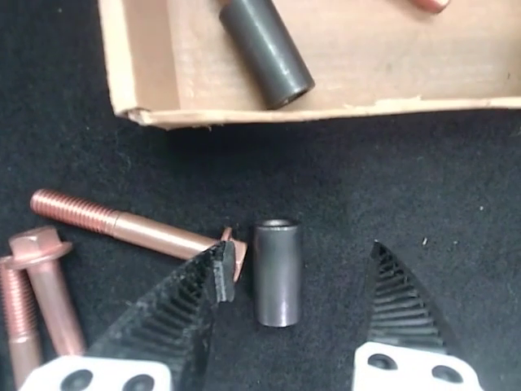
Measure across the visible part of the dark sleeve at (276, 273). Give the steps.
Actual size ≈ 1.7 cm
Edge pixels: (252, 273), (300, 273)
Size in pixels = 300 - 252 = 48 px
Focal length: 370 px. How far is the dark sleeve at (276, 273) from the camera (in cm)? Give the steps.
Depth = focal length * actual size / size in pixels = 370 * 1.7 / 48 = 13.1 cm
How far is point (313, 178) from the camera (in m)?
0.129
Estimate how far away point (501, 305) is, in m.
0.140
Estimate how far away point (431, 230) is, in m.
0.135
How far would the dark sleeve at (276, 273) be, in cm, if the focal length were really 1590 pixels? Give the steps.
Depth = focal length * actual size / size in pixels = 1590 * 1.7 / 48 = 56.3 cm
